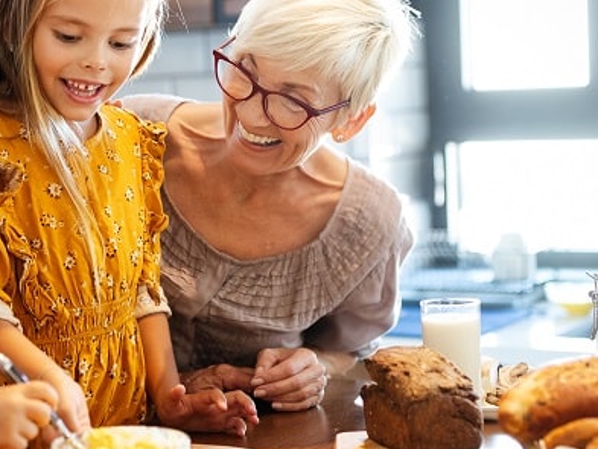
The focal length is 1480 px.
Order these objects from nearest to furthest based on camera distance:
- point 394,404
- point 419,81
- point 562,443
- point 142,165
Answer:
point 562,443, point 394,404, point 142,165, point 419,81

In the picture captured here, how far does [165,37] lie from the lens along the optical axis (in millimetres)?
4567

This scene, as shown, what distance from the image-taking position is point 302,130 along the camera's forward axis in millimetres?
2581

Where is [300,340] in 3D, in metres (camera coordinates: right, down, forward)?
(0.00, 0.22, 2.77)

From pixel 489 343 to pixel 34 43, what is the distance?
2.02m

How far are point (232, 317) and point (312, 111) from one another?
15.7 inches

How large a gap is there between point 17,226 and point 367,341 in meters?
0.89

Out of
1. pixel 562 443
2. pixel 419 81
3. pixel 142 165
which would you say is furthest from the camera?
pixel 419 81

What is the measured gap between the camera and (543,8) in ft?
16.6

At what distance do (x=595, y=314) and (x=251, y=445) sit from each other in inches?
21.1

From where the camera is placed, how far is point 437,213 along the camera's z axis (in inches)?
205

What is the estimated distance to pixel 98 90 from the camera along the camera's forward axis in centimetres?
224

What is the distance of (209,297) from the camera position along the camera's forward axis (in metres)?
2.66

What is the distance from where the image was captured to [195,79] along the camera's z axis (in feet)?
15.2

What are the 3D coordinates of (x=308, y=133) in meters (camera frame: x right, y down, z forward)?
(0.02, -0.16, 2.60)

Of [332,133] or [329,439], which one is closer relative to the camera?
[329,439]

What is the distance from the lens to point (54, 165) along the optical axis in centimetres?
223

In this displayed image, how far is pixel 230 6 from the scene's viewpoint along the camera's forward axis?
14.1 feet

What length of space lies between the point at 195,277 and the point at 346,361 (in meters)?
0.33

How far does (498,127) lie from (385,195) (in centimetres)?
239

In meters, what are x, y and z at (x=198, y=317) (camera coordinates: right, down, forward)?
(-0.18, 0.17, 2.66)

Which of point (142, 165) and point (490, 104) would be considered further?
point (490, 104)

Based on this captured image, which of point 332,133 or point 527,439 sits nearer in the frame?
point 527,439
